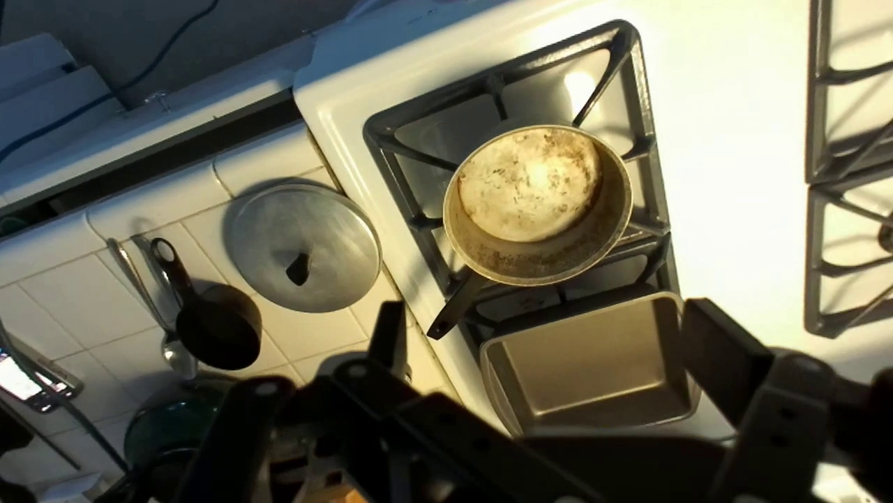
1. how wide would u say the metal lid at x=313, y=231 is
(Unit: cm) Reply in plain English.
The metal lid at x=313, y=231: about 15.8 centimetres.
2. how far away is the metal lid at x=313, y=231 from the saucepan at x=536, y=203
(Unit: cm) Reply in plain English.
Roughly 22.5 centimetres in a straight line.
